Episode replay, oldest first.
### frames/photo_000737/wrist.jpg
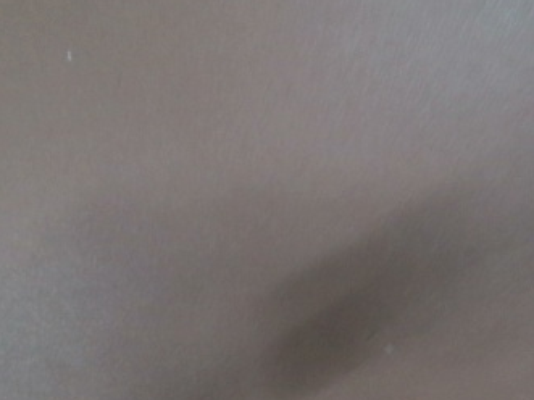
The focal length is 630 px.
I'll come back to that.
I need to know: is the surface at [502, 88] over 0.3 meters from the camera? no
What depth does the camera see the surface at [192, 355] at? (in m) 0.202 meters
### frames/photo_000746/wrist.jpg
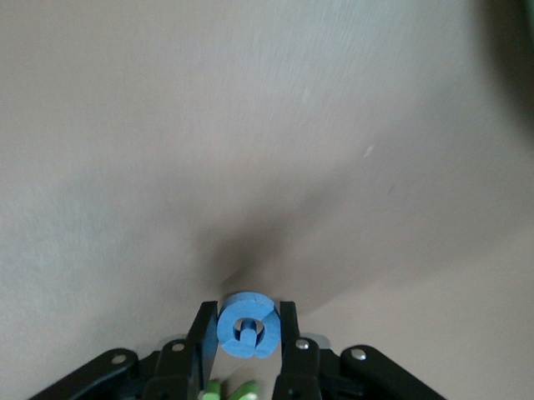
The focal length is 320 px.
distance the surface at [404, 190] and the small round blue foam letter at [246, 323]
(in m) 0.101 meters
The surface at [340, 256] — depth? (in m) 0.168 meters
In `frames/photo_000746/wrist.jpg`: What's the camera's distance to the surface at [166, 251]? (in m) 0.161 meters
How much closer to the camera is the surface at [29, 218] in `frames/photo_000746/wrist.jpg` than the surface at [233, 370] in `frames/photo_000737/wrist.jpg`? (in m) 0.047 meters
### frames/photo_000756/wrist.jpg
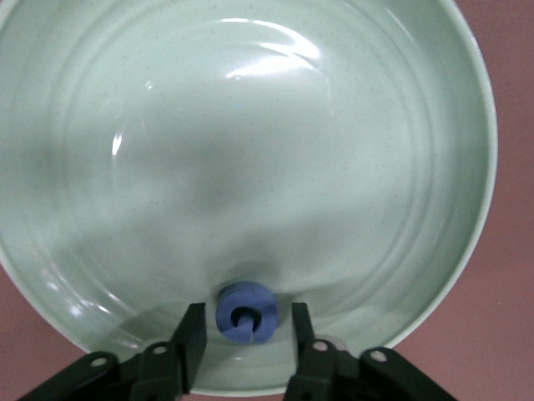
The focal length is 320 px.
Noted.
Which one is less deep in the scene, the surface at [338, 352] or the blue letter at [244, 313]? the surface at [338, 352]
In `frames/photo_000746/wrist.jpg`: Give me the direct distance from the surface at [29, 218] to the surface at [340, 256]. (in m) 0.154 meters
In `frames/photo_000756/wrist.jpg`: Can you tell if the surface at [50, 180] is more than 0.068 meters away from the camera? yes
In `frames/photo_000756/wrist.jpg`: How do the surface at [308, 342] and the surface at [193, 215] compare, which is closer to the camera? the surface at [308, 342]
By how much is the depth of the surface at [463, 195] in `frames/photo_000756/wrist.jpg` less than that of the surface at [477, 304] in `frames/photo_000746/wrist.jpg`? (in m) 0.042 meters
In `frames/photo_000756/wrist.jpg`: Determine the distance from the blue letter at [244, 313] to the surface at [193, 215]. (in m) 0.055 meters
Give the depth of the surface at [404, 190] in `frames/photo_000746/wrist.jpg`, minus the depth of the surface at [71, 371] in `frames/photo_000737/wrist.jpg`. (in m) -0.045 meters
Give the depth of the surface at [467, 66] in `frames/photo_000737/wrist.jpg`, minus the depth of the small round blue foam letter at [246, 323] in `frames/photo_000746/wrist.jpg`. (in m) 0.038 meters
